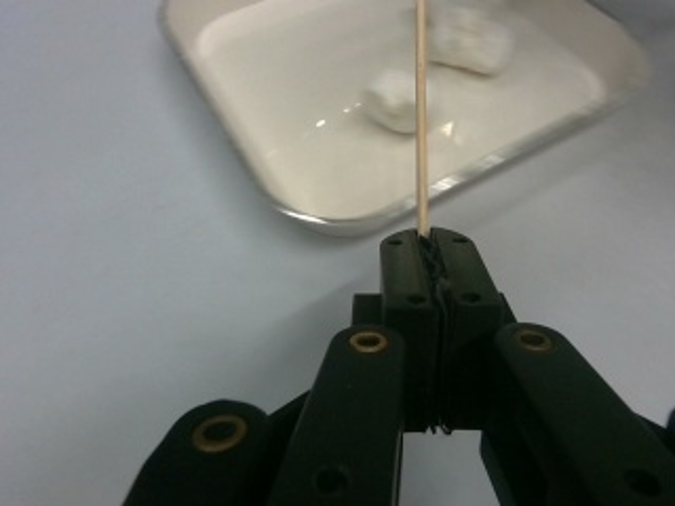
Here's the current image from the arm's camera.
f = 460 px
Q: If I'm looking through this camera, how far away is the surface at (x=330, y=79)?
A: 18.7 centimetres
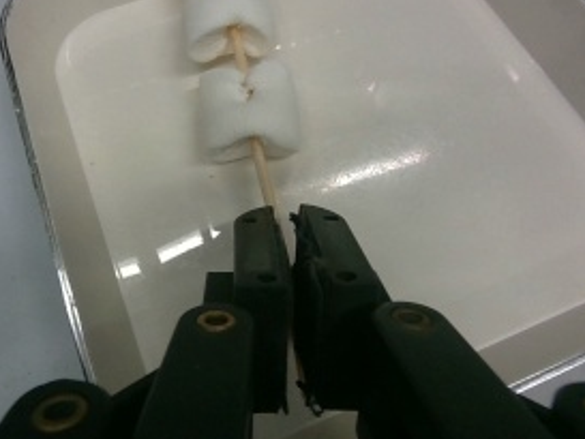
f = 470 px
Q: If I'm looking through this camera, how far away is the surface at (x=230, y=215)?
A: 12.0 centimetres
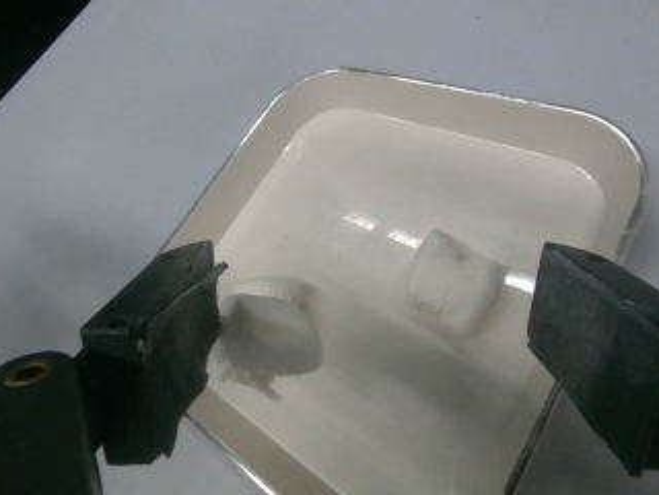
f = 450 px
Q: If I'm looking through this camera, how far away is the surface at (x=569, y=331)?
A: 8.5 centimetres
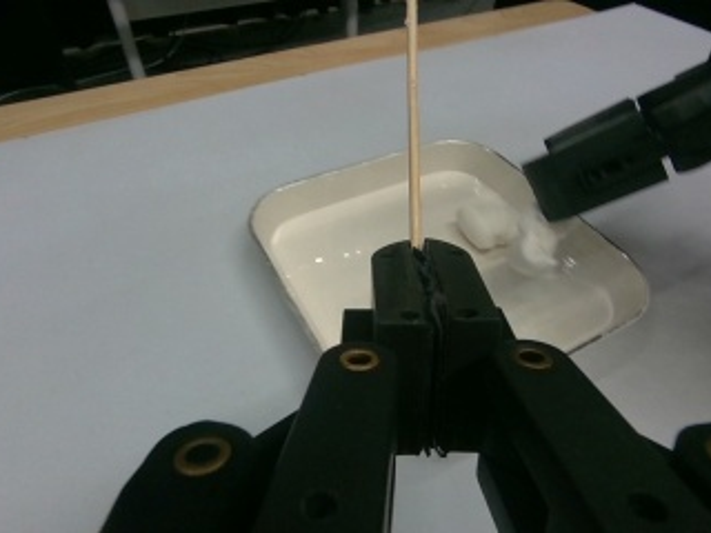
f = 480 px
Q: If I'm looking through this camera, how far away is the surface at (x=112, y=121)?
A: 33.8 centimetres
